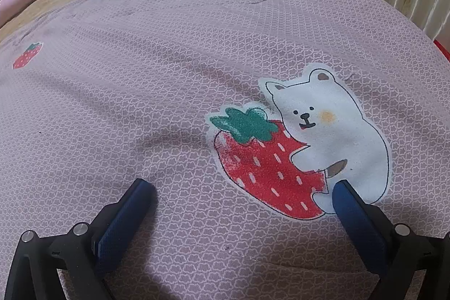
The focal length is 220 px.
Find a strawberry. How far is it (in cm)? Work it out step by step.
Location: (254, 146)
Edge pixels: (243, 189), (293, 138)
Apparent size = √((293 - 243)² + (189 - 138)²) = 71 px
Actual size ≈ 3.3 cm
Depth = focal length × actual size / apparent size = 220 × 3.3 / 71 = 10.2 cm
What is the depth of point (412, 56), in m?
0.128
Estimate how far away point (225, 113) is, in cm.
10.8
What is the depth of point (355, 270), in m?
0.067
